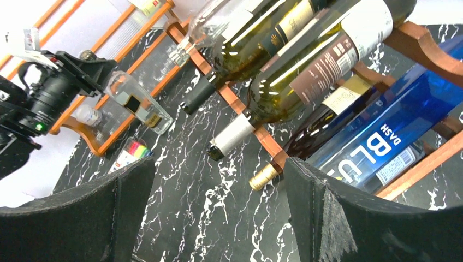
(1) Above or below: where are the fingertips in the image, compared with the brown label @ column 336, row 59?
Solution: below
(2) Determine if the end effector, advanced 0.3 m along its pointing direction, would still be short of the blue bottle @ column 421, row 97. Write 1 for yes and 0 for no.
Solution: 0
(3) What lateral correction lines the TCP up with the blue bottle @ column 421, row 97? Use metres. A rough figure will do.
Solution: right: 0.25 m
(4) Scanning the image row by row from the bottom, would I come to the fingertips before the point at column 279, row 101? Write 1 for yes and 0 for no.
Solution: 1
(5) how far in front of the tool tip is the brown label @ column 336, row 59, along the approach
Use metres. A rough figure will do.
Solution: 0.14 m
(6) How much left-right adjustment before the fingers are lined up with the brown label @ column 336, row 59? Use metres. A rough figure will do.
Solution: right: 0.12 m
